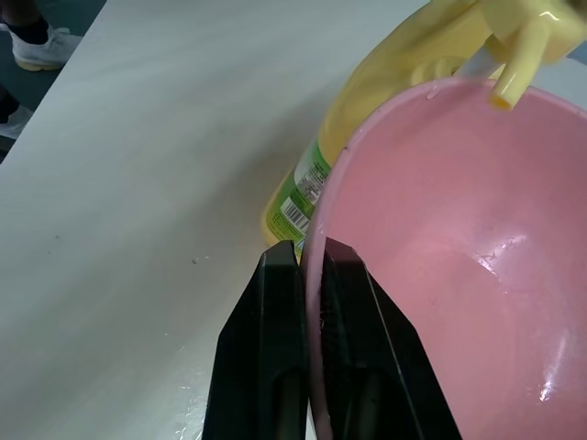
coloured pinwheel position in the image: No coloured pinwheel visible
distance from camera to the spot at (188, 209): 26.3 cm
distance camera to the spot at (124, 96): 28.9 cm
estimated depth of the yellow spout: 10.4 cm
